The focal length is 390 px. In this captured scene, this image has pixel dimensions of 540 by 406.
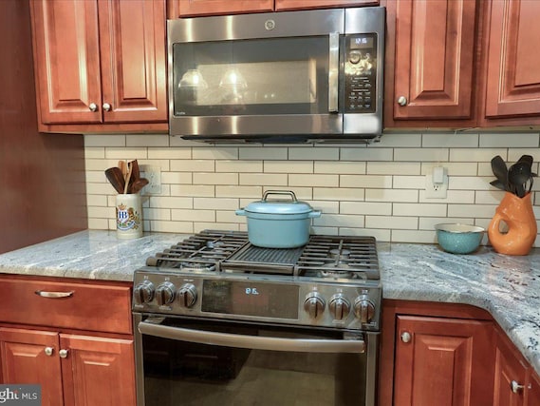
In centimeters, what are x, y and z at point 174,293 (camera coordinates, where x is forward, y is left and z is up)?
(127, 31, -29)

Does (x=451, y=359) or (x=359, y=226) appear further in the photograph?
(x=359, y=226)

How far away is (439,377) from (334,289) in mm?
419

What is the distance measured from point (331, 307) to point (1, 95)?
1487 mm

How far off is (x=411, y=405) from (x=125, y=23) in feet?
5.66

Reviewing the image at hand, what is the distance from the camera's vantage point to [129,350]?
1.37 m

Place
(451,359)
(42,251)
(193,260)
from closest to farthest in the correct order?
(451,359), (193,260), (42,251)

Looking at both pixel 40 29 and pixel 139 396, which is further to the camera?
pixel 40 29

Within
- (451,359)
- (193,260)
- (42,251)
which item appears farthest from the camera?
(42,251)

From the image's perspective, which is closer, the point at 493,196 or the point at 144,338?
the point at 144,338

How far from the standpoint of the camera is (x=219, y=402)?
1.29 metres

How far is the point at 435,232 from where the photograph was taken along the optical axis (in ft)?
5.63

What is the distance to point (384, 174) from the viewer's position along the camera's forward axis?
5.69ft

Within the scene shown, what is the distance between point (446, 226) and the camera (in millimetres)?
1650

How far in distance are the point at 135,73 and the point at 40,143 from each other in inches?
22.1

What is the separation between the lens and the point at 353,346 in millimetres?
1125

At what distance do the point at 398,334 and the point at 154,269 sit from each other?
813 mm

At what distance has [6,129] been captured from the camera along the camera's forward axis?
1581 mm

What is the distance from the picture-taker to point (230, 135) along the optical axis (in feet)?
4.97

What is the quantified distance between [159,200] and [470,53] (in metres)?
1.48

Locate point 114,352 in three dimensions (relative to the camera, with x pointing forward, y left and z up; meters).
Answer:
(1.38, 0.54, -0.52)

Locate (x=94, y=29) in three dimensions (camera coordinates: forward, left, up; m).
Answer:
(1.60, 0.71, 0.70)

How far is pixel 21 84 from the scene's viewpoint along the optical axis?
164cm
